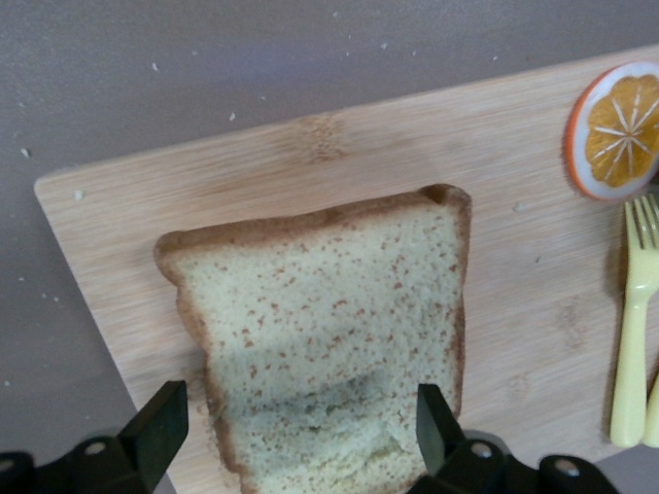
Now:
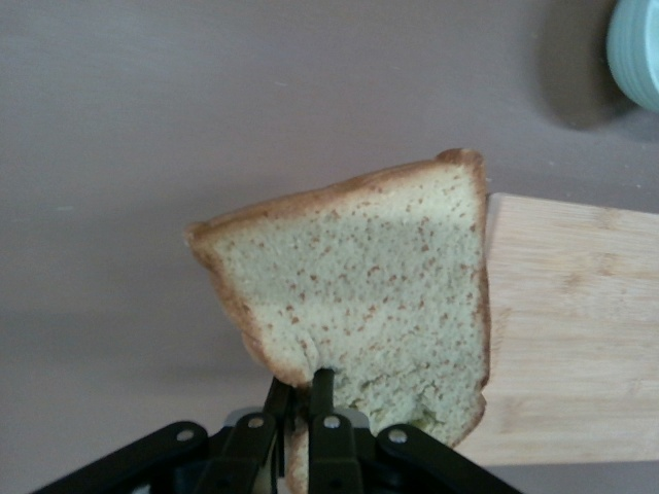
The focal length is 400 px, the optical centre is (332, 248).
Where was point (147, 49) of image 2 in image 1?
out of view
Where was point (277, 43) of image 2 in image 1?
out of view
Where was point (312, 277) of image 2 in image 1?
moved
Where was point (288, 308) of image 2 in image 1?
moved
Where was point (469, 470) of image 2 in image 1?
on the gripper
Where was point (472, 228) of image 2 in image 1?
moved
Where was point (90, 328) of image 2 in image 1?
out of view
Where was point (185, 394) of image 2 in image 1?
out of view
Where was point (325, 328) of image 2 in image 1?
moved
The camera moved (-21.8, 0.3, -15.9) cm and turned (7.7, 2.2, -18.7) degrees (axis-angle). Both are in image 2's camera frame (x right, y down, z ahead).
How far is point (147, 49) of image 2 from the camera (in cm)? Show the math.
Same point in image 1: out of view, so can't triangulate
Depth ≈ 24.1 cm
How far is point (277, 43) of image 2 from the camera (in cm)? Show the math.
Same point in image 1: out of view, so can't triangulate
Depth ≈ 25.3 cm
